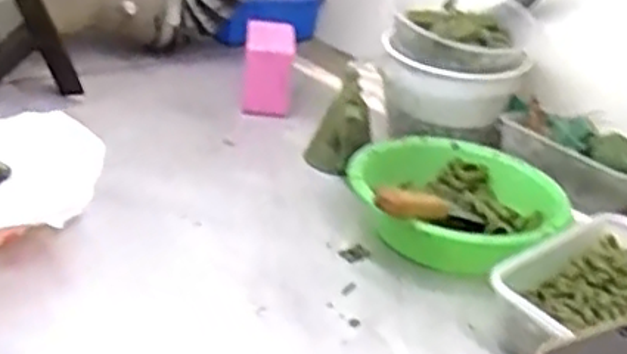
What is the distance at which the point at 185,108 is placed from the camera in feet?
3.451

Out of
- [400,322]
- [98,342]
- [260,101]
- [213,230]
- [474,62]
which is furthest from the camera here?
[260,101]

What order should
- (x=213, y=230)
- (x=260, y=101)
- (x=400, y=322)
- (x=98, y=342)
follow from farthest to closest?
1. (x=260, y=101)
2. (x=213, y=230)
3. (x=400, y=322)
4. (x=98, y=342)

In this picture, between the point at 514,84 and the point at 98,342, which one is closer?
the point at 98,342

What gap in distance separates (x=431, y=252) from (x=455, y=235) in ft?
0.085

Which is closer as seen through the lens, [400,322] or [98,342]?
[98,342]

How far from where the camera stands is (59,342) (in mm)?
620

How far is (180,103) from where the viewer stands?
1063mm

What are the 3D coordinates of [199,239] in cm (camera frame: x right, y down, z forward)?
(-10.3, 5.7, 76.9)

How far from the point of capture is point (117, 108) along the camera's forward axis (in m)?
1.038

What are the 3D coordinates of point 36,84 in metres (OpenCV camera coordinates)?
(-0.343, -0.114, 1.045)

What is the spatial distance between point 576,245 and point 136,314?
38.5 cm

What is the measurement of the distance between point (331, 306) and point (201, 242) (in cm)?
13.7

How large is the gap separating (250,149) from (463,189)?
26.1 cm

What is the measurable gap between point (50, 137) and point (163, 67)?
475 millimetres

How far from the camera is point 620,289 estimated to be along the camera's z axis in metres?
0.712

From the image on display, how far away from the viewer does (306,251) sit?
2.560 feet

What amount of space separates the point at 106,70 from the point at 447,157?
0.492 metres

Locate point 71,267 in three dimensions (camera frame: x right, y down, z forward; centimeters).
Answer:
(-20.3, 7.6, 71.1)

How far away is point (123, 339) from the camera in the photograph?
2.071 feet

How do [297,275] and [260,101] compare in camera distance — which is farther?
[260,101]

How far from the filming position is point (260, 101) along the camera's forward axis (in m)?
1.040

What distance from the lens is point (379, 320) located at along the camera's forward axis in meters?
0.699
